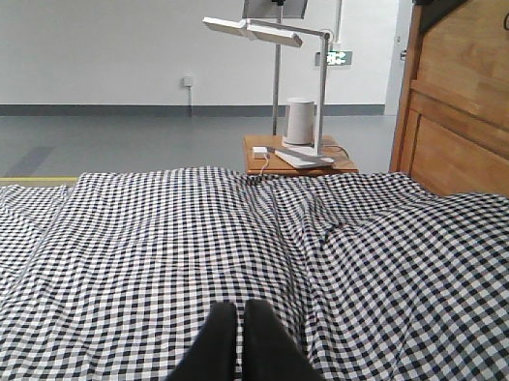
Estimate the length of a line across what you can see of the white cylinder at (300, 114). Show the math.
Real size ≈ 17.4 cm
Endpoints: (299, 144), (301, 98)
Size in the image = √((301 − 299)² + (144 − 98)²) = 46 px
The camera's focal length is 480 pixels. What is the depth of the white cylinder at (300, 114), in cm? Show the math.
Depth = focal length × real size ÷ size in the image = 480 × 17.4 ÷ 46 = 181.6 cm
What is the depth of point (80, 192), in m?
1.301
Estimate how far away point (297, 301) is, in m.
0.856
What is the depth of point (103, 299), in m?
0.805
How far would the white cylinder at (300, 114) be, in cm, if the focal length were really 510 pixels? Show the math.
Depth = focal length × real size ÷ size in the image = 510 × 17.4 ÷ 46 = 192.9 cm
